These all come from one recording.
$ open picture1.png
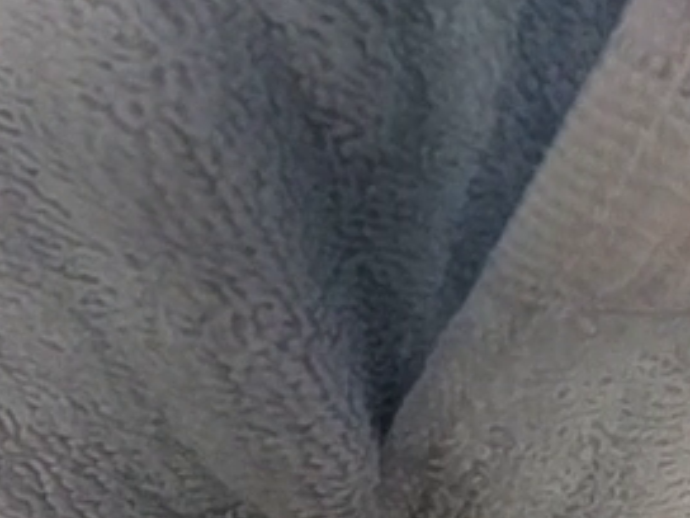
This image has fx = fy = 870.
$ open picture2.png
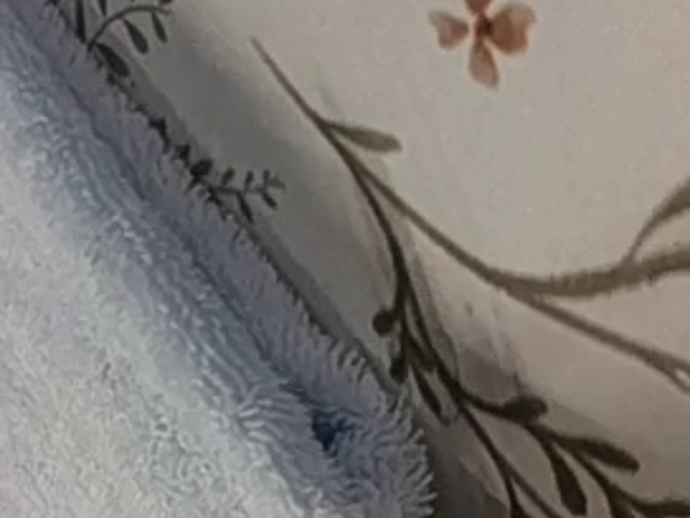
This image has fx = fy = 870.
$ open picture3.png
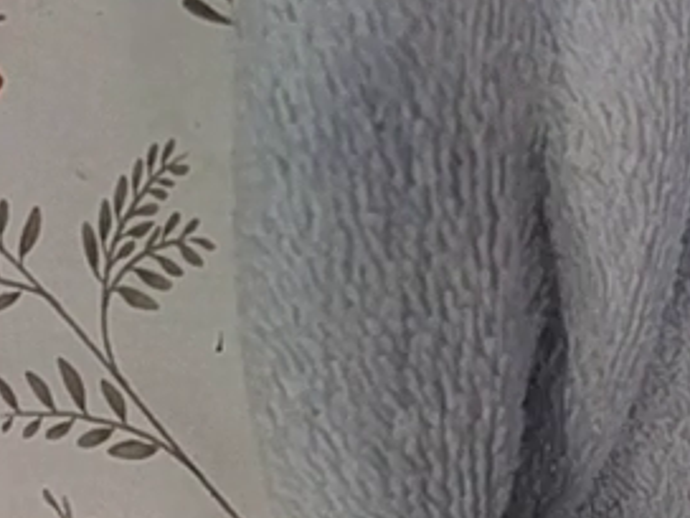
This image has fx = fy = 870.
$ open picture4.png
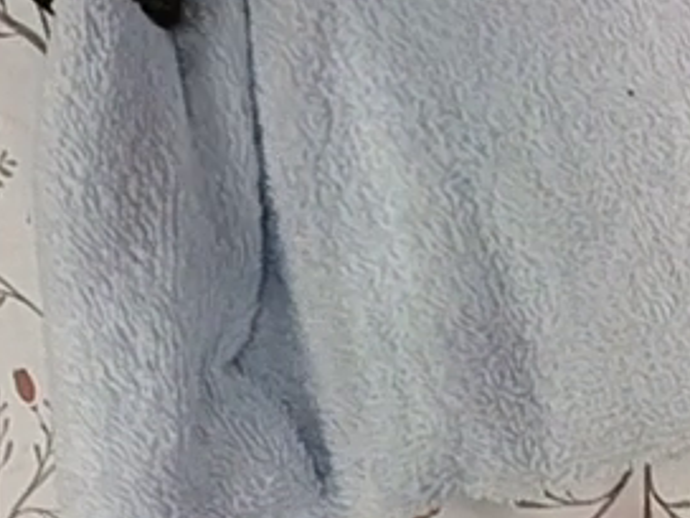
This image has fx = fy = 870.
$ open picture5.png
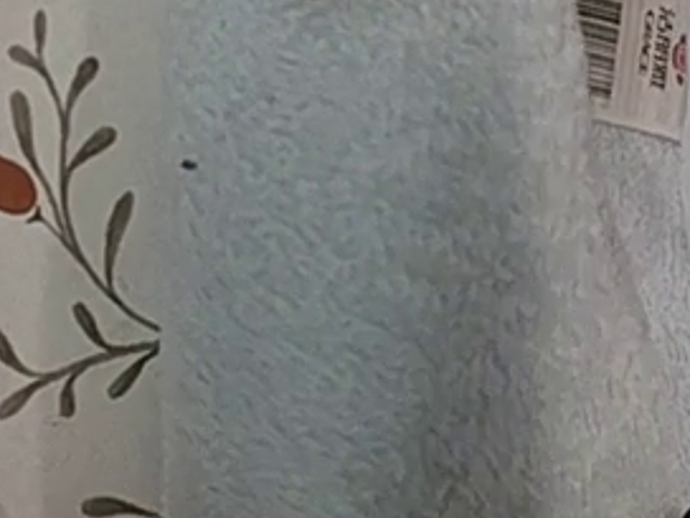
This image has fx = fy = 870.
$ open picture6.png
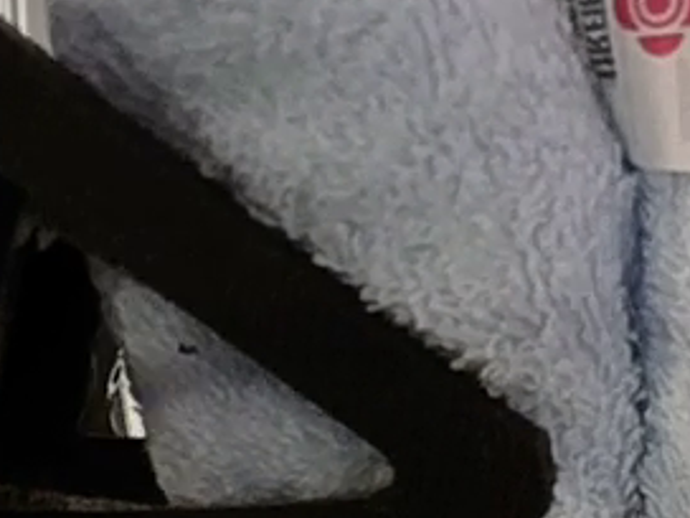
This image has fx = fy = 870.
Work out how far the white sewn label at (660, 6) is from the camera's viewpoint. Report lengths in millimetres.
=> 73
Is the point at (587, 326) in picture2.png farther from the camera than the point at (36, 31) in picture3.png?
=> No
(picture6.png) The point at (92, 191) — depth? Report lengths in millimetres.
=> 67
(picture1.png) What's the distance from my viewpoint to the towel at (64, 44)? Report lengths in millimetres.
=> 73
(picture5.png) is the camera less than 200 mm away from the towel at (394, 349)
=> Yes
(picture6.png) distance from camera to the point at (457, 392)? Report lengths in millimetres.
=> 72
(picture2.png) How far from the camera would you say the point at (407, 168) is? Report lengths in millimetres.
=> 91
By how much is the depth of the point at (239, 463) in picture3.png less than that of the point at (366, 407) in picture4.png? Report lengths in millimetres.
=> 34
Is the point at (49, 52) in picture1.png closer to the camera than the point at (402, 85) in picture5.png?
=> Yes
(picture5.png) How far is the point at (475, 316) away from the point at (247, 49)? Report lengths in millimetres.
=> 42
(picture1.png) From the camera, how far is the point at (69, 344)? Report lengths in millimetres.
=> 82
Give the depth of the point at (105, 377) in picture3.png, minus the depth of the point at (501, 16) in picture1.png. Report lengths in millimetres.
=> 51
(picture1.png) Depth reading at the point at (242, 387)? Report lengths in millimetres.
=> 87
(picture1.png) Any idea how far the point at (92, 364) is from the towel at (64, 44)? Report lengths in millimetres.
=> 31
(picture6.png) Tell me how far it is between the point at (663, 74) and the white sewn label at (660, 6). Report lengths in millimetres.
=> 6
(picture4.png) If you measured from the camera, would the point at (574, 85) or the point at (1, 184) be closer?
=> point at (574, 85)
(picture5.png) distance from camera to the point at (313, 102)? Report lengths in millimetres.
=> 98
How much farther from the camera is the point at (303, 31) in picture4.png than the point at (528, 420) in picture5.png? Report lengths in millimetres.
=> 78
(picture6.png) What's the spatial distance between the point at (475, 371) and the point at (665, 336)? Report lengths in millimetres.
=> 20
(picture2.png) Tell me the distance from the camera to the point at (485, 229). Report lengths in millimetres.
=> 85
